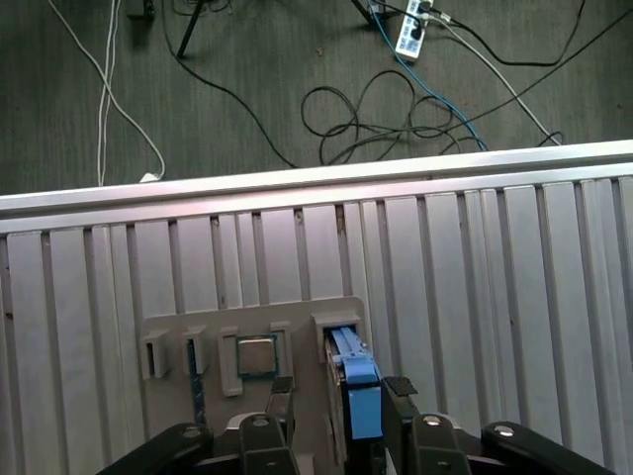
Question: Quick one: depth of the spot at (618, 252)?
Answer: 389 millimeters

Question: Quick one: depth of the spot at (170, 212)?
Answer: 373 millimeters

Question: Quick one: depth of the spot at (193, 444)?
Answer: 101 millimeters

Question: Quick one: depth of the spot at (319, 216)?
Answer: 380 millimeters

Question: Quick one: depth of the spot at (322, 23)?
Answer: 1239 millimeters

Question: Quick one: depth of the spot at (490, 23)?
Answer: 1262 millimeters

